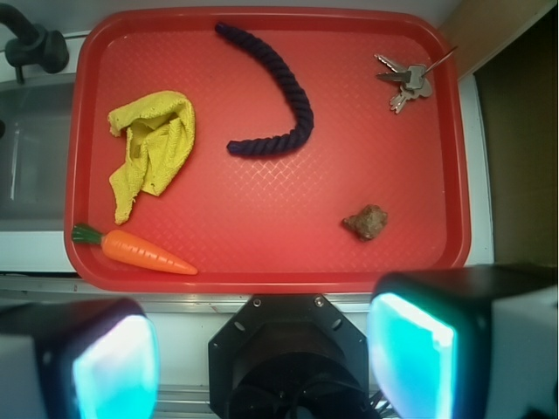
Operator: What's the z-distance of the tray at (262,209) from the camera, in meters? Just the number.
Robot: 0.300
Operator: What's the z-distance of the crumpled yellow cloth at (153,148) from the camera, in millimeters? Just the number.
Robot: 297
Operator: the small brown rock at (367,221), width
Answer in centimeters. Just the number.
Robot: 3.0
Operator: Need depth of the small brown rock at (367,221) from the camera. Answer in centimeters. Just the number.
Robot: 28.4
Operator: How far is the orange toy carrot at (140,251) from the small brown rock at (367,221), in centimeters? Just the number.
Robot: 22.6
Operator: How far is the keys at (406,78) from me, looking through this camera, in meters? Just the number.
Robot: 0.305
